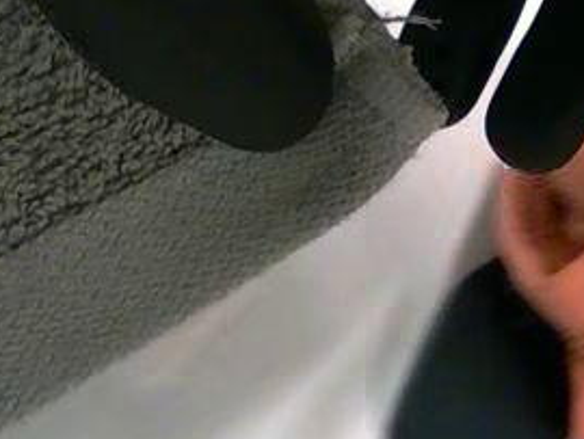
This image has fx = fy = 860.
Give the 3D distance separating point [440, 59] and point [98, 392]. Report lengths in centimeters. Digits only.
11.2
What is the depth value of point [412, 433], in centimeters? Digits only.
24.2
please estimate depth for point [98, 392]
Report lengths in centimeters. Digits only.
19.9
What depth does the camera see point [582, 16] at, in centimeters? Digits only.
12.4
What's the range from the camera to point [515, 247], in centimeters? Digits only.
24.3
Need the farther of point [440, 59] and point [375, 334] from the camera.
point [375, 334]
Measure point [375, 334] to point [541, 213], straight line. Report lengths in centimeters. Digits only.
7.8
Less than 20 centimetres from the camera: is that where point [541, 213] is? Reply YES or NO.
NO
